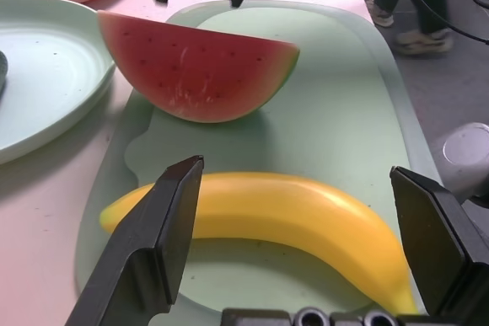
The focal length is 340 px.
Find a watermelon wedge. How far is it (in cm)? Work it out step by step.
Position in the image: (205, 76)
Edges: (114, 60), (278, 88)
Size in the image = sqrt((278 - 114)^2 + (88 - 60)^2) = 166 px
Real size ≈ 9.9 cm
Distance = focal length * real size / size in the image = 340 * 9.9 / 166 = 20.3 cm
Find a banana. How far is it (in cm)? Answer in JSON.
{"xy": [302, 213], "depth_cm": 15.0}
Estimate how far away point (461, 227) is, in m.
0.085
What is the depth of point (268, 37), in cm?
31.4
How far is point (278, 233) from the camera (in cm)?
15.4
